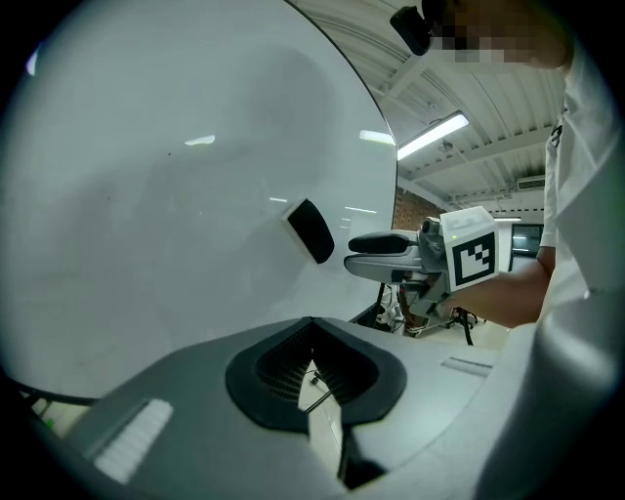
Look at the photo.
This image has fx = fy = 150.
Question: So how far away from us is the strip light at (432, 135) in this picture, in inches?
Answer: 47.9 in

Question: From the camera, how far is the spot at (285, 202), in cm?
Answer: 23.5 cm

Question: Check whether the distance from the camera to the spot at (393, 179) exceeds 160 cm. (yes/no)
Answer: no

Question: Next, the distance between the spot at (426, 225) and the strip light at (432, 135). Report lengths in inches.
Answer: 84.5 in

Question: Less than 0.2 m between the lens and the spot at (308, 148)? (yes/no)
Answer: no

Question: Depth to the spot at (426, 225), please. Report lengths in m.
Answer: 0.167 m

